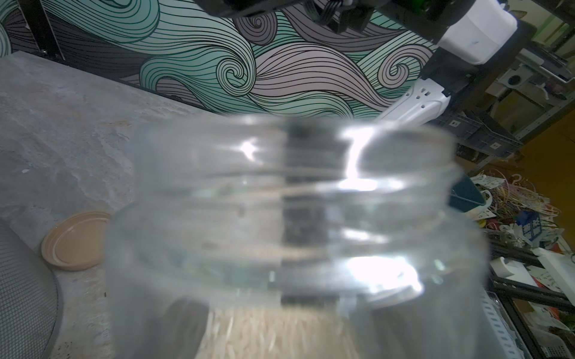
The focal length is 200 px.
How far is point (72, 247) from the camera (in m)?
0.30
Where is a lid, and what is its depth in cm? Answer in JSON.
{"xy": [72, 244], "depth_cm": 30.0}
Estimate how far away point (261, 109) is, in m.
0.67
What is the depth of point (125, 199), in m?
0.37
